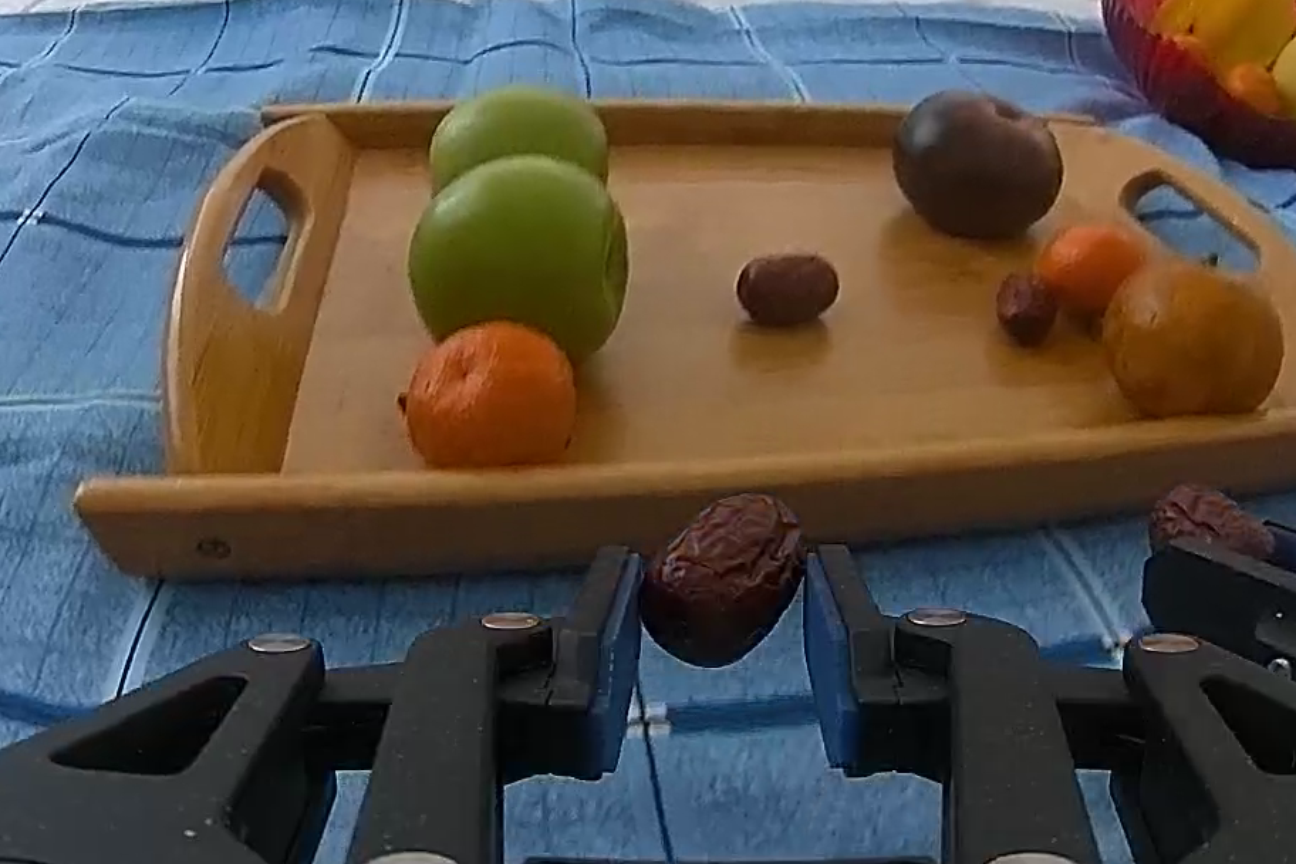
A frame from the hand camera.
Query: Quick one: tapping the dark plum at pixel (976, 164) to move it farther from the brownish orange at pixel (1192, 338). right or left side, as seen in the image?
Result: right
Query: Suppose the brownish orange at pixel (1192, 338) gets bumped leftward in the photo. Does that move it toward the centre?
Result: yes
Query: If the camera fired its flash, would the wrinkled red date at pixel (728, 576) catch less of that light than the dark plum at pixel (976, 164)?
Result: no
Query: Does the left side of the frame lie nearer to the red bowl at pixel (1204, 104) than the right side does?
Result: no
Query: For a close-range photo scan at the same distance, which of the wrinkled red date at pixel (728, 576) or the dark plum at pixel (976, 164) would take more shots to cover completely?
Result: the dark plum
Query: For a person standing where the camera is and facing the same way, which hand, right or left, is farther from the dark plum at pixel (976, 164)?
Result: left
